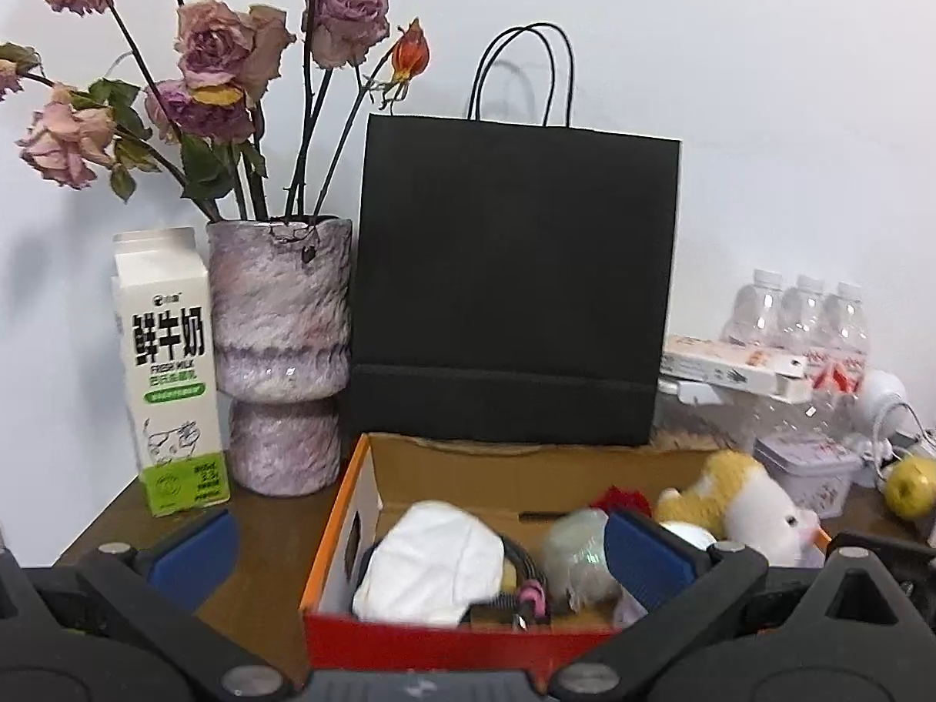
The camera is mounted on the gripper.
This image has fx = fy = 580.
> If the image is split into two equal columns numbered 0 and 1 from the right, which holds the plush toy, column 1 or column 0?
column 0
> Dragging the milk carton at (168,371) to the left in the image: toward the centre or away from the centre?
away from the centre
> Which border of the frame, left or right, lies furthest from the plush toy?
left
